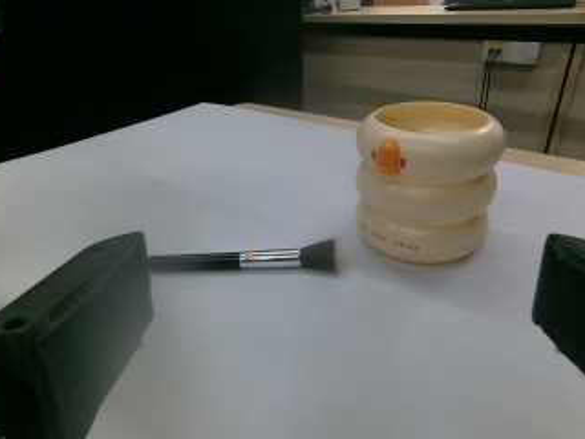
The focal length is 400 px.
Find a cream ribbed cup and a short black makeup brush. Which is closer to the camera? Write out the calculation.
Cream ribbed cup: at (430, 180), depth ≈ 25.2 cm
Short black makeup brush: at (245, 258), depth ≈ 29.6 cm
Depths: 25.2 < 29.6
Closer: cream ribbed cup
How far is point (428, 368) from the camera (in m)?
0.21
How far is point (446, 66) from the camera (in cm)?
146.8
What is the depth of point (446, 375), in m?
0.21
